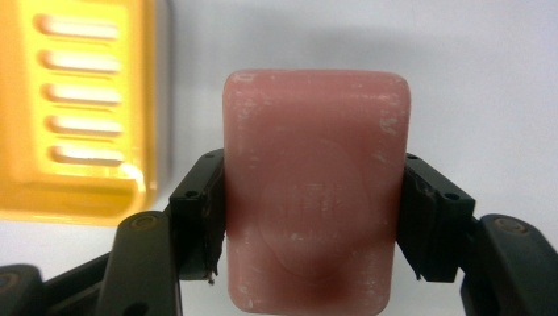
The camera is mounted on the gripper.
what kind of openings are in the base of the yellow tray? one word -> Slots
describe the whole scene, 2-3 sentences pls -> A wrist or gripper camera looks down at a pale, plain surface, with black jointed fingers coming in from both lower sides. Between the fingertips is a dull pink-red block with rounded corners and a faint round imprint on its face. A blurry yellow plastic tray with a slotted base sits at the upper left.
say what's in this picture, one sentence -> A black gripper has its fingers on either side of a pinkish-red rounded block that looks like a bar of soap, with a yellow plastic tray off to the left.
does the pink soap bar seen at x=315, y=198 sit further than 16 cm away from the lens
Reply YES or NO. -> NO.
